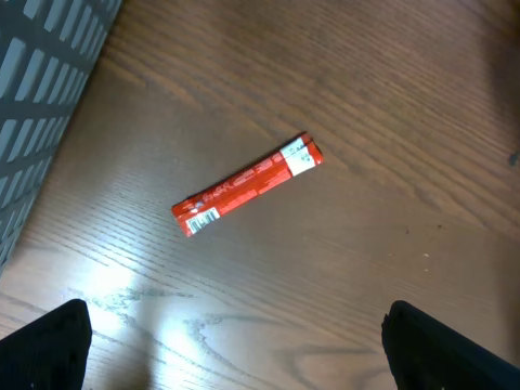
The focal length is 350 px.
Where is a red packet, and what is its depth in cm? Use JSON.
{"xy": [298, 156], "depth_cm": 35.4}
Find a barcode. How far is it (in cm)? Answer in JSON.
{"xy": [208, 216], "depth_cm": 35.6}
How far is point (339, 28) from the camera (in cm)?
34.4
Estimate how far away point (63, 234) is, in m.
0.349
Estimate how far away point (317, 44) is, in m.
0.344
